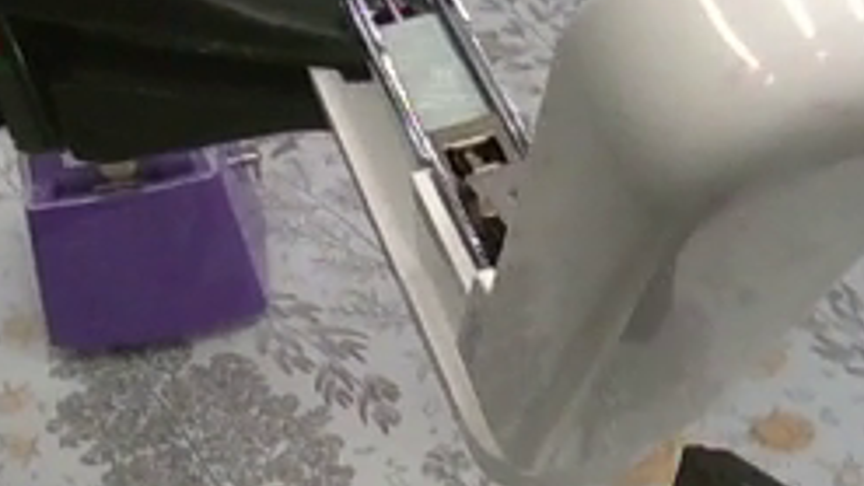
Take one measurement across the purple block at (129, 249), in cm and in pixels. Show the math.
Physical span ≈ 9.4 cm
Edges: (34, 252), (265, 247)
Span in the image = √((265 − 34)² + (252 − 247)²) = 231 px
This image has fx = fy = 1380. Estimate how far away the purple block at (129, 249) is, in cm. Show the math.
Depth = focal length × physical span / span in the image = 1380 × 9.4 / 231 = 56.2 cm
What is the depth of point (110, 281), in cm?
55.4
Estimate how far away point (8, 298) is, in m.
0.62
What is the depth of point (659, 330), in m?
0.12
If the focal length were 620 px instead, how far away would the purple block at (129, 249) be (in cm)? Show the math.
Depth = focal length × physical span / span in the image = 620 × 9.4 / 231 = 25.2 cm
